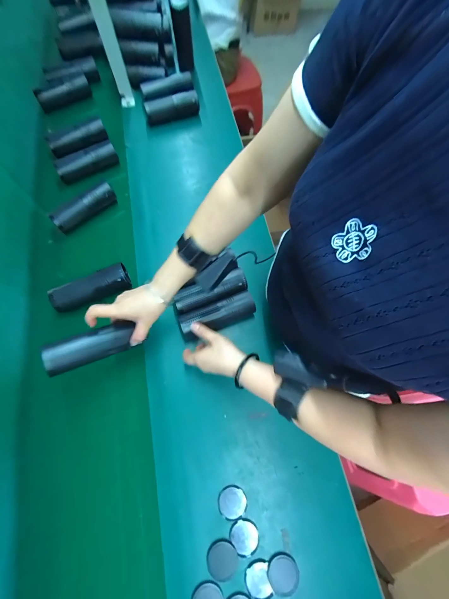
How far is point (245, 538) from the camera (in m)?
0.421
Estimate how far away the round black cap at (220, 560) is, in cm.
41.1
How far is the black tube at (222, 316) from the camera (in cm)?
53.3
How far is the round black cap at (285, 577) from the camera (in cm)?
40.8
